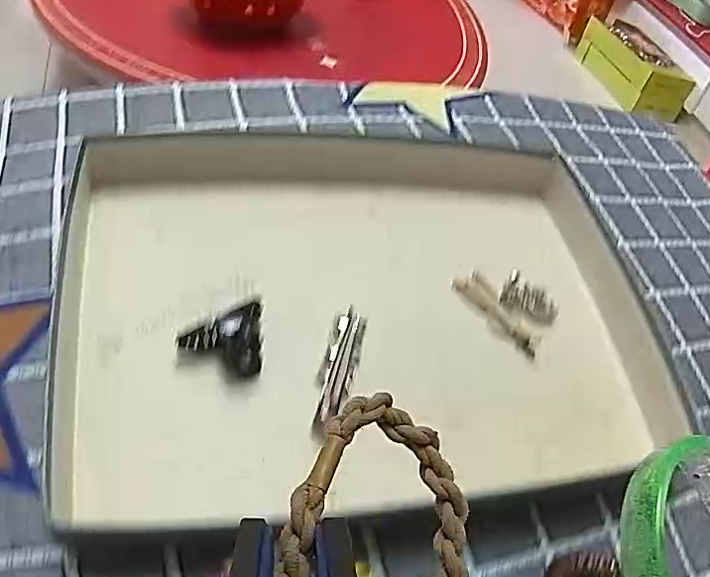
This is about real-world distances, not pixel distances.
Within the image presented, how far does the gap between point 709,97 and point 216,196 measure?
6.307 feet

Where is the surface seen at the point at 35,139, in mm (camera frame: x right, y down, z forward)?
(-199, -102, 345)

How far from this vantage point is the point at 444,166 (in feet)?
1.200

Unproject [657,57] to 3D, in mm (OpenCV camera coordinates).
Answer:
(993, -781, 1737)

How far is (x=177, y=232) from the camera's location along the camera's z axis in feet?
1.003

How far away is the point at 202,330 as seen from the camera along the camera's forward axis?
25.6 centimetres

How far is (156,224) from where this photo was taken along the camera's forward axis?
307mm

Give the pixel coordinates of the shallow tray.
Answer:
[369, 154]

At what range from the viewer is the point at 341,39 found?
2.405ft

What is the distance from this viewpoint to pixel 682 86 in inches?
67.45

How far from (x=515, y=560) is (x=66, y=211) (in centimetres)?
25.4

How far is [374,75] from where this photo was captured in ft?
2.250

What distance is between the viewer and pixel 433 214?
0.356 meters

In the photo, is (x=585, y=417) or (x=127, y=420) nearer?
(x=127, y=420)

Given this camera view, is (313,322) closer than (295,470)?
No

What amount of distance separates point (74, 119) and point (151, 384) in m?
0.214

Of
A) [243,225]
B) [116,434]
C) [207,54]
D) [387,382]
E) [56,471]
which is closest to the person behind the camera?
[56,471]

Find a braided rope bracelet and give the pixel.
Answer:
[438, 486]

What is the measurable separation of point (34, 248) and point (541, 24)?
2.232 meters
